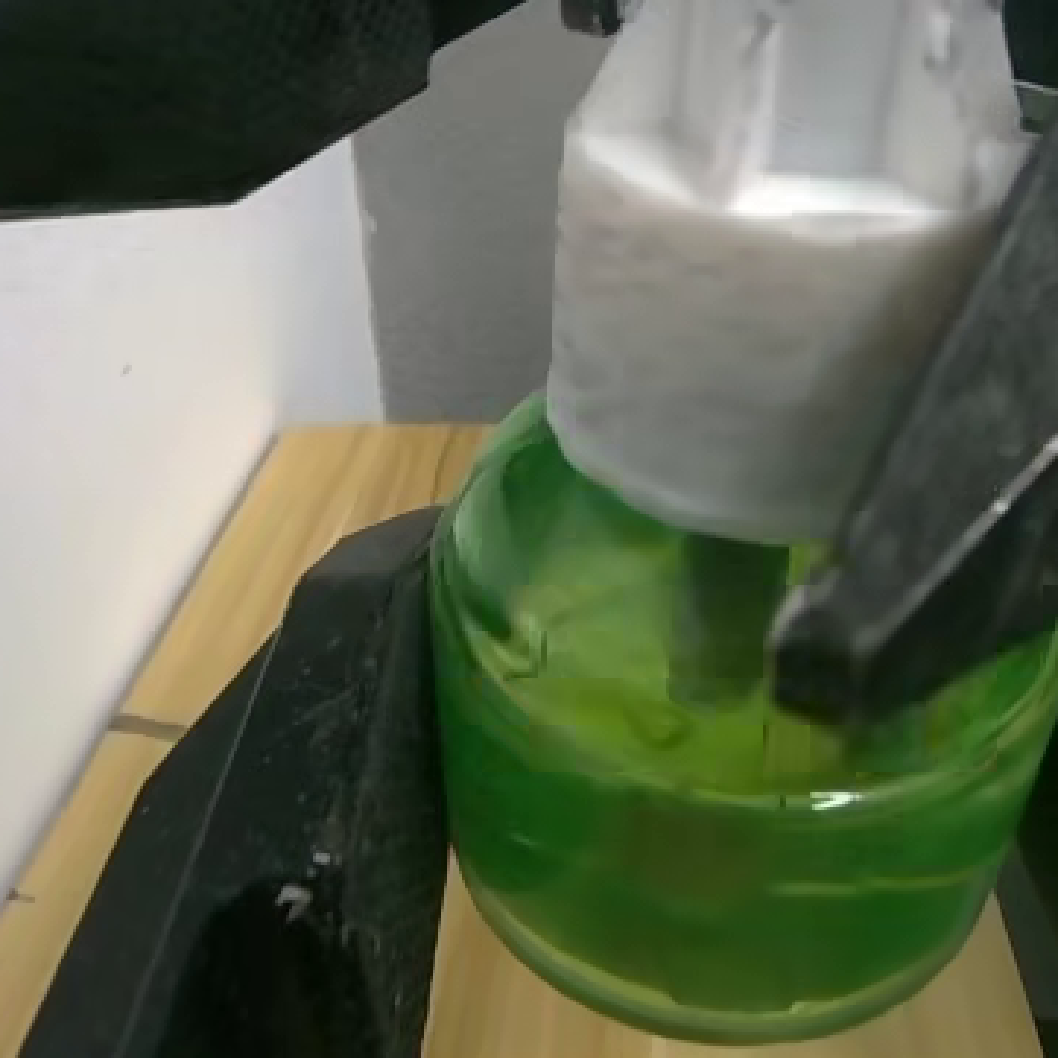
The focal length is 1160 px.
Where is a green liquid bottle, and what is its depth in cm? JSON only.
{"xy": [740, 825], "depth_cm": 6.3}
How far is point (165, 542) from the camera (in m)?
0.45
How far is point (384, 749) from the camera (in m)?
0.07
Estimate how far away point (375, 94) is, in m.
0.08
